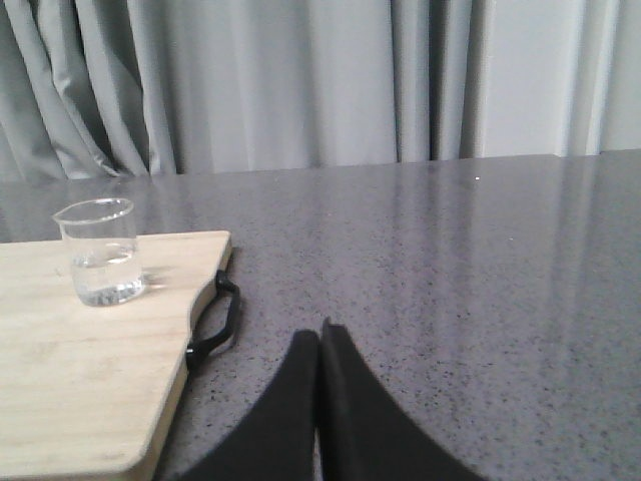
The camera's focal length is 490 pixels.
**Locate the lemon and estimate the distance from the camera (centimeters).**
This photo doesn't show any lemon.

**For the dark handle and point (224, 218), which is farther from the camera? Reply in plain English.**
Of the dark handle and point (224, 218), the more remote from the camera is point (224, 218).

